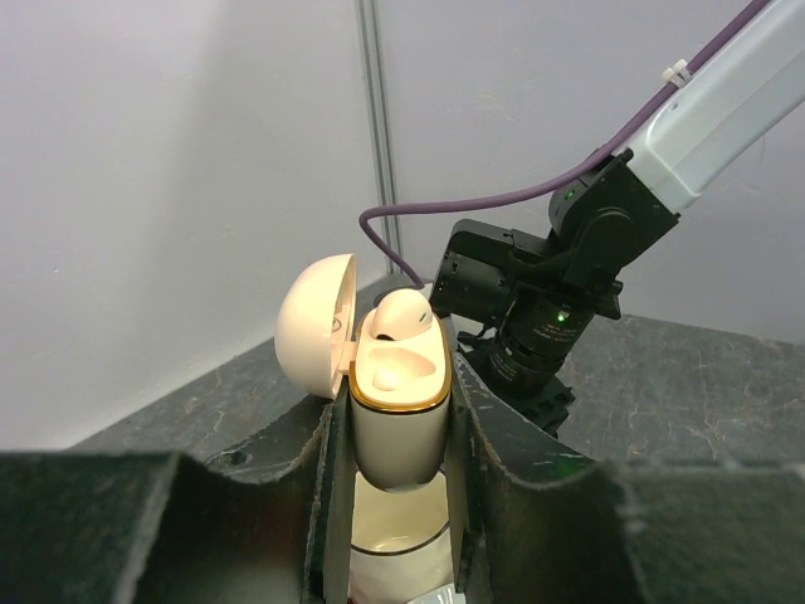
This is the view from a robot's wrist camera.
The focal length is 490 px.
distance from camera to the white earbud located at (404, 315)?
I'd say 12.5 cm.
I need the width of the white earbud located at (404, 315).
Best guess: 1.5 cm.
